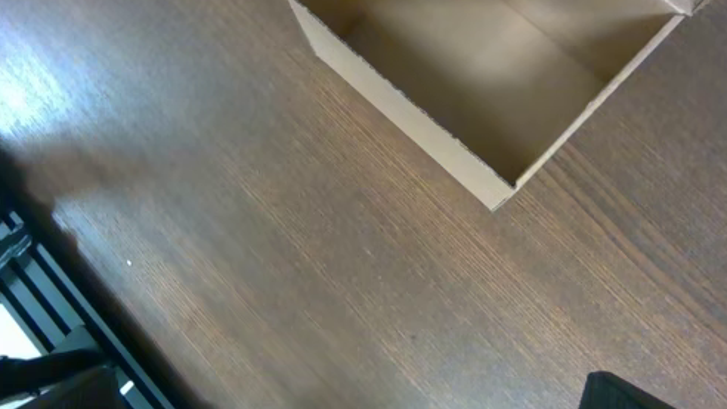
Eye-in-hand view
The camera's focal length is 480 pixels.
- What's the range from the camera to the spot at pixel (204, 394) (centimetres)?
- 37.7 cm
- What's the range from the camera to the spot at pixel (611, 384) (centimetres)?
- 8.5 cm
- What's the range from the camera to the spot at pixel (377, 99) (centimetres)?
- 35.4 cm
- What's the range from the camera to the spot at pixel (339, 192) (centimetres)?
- 38.4 cm
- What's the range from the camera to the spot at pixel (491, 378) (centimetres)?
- 35.0 cm
